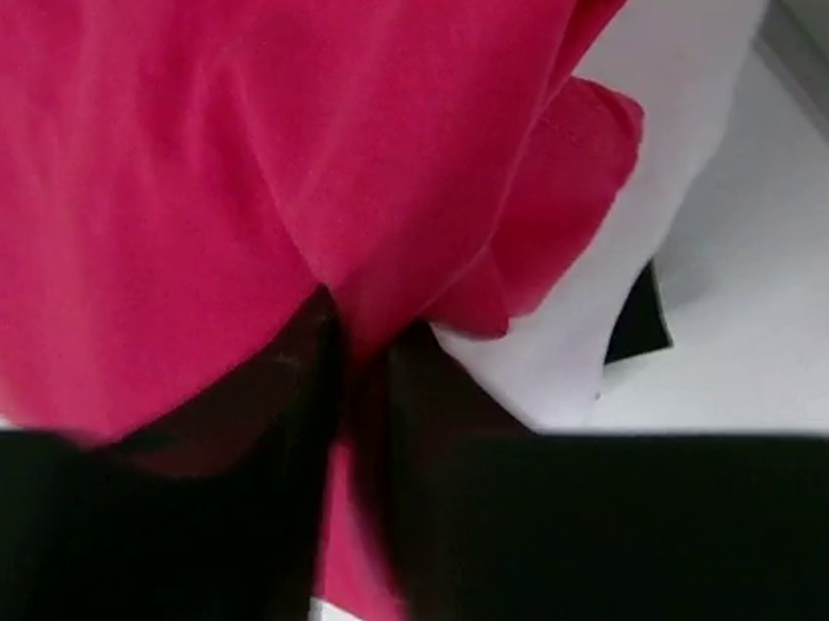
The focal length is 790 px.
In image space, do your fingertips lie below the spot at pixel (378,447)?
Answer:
no
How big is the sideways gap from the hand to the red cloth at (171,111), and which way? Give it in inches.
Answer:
left: 1.6 inches
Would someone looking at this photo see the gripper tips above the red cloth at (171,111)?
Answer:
no
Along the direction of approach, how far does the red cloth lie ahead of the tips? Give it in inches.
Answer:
1.5 inches
